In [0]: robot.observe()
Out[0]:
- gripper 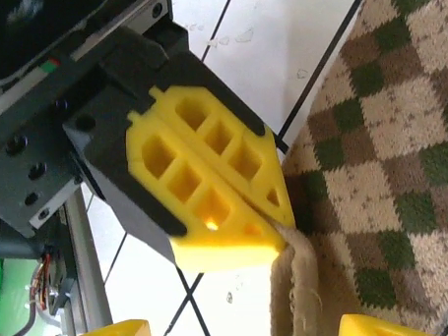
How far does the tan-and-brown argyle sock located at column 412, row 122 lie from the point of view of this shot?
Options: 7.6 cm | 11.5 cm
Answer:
11.5 cm
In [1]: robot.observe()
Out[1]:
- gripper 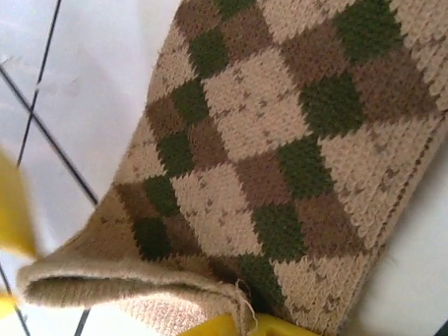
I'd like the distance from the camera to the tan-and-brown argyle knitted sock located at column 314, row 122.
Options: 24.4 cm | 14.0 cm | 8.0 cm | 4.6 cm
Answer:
8.0 cm
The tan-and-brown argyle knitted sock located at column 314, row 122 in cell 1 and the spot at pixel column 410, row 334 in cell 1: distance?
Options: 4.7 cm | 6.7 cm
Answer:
4.7 cm
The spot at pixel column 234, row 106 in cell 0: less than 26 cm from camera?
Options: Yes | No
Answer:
Yes
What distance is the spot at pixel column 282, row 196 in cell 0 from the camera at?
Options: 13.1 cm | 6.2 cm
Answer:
13.1 cm
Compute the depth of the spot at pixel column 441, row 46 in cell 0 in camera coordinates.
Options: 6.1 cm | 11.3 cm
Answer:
11.3 cm
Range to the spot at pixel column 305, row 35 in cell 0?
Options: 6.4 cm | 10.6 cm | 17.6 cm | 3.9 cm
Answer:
17.6 cm
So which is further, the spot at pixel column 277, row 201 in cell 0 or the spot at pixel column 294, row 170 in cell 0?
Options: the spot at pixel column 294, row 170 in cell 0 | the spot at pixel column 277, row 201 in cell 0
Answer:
the spot at pixel column 294, row 170 in cell 0
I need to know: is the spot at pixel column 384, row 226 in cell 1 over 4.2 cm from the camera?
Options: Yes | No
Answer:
Yes
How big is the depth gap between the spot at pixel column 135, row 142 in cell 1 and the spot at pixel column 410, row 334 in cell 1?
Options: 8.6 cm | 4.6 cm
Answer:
4.6 cm
